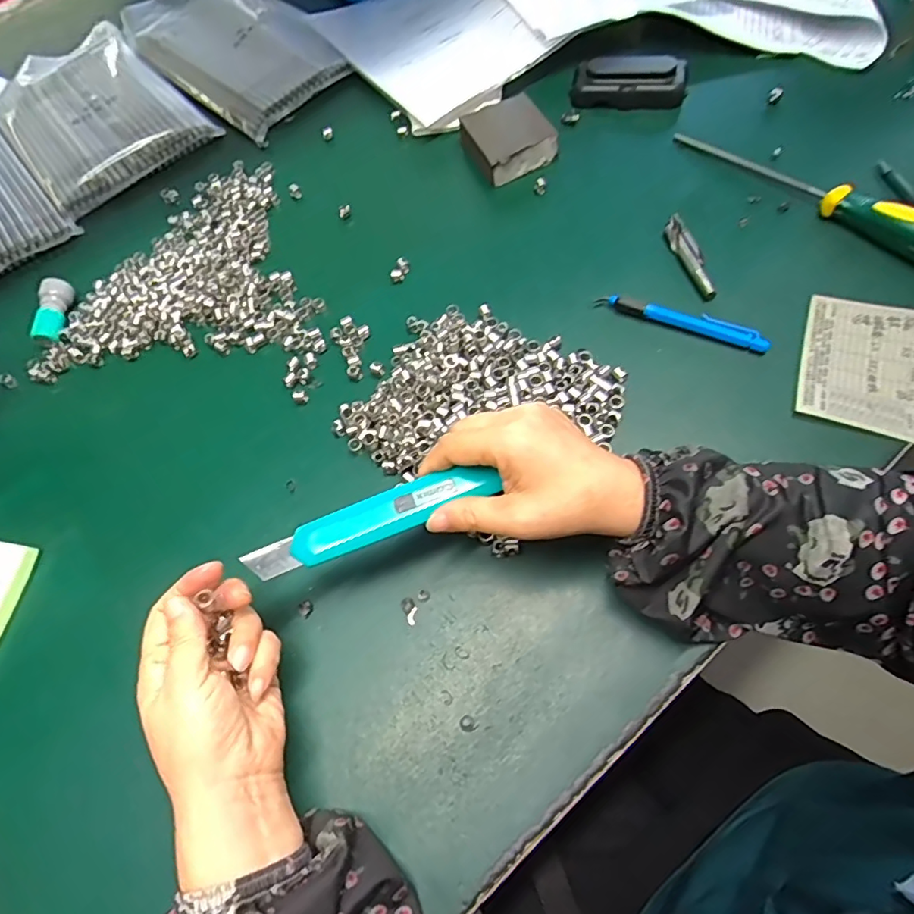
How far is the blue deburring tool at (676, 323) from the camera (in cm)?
39.7
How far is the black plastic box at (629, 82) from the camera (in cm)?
50.3
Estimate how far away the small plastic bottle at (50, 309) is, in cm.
47.7
